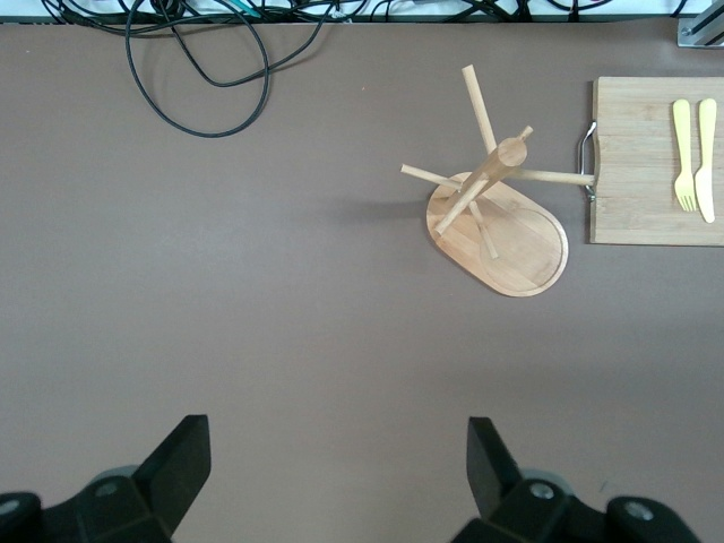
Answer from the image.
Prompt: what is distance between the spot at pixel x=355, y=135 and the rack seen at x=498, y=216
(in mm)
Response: 242mm.

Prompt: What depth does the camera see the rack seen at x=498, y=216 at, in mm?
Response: 636mm.

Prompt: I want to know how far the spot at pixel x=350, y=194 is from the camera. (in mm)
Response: 654mm.

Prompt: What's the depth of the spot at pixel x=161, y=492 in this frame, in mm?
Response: 117mm.

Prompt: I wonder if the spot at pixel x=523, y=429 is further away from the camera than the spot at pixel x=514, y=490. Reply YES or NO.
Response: YES.

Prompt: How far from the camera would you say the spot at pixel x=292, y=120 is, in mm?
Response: 656mm.

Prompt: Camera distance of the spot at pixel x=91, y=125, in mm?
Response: 664mm.

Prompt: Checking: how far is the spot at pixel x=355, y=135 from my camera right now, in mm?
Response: 653mm.

